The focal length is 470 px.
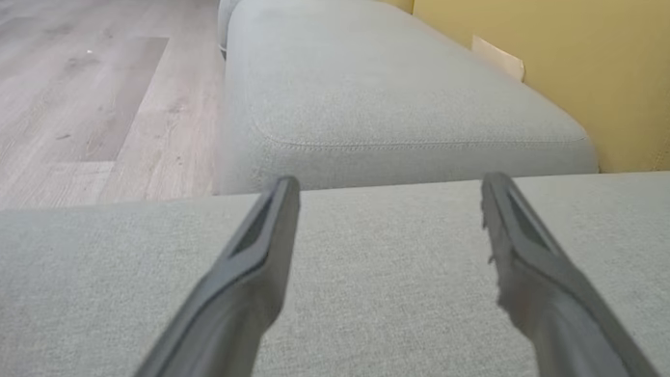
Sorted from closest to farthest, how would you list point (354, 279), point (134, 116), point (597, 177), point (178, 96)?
point (354, 279) → point (597, 177) → point (134, 116) → point (178, 96)

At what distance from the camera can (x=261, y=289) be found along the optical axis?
0.082m

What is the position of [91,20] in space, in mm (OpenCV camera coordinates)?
(-1203, -834, 2381)

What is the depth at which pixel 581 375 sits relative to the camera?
0.196 feet

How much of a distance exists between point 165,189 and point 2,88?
842 mm

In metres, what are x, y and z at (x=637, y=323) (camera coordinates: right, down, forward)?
(0.191, 0.086, 0.283)

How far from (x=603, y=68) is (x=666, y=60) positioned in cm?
12.0

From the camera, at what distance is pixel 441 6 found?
1.361m

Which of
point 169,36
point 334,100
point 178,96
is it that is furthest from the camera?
point 169,36

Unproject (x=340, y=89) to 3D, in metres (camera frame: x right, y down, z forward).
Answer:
(0.009, -0.148, 0.696)

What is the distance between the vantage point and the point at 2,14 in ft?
7.659

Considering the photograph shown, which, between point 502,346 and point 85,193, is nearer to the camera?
point 502,346

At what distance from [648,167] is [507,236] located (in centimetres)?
75.4

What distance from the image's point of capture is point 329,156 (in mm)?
604

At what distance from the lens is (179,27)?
241.2 centimetres

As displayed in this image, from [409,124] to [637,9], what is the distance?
415 millimetres

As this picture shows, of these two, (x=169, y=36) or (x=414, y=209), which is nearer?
(x=414, y=209)

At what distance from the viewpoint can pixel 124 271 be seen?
1.033 feet

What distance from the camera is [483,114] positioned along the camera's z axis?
27.03 inches

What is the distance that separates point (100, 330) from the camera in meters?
0.271

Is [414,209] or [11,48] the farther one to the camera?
[11,48]

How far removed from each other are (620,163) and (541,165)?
0.167m

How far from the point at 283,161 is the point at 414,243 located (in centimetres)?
28.8
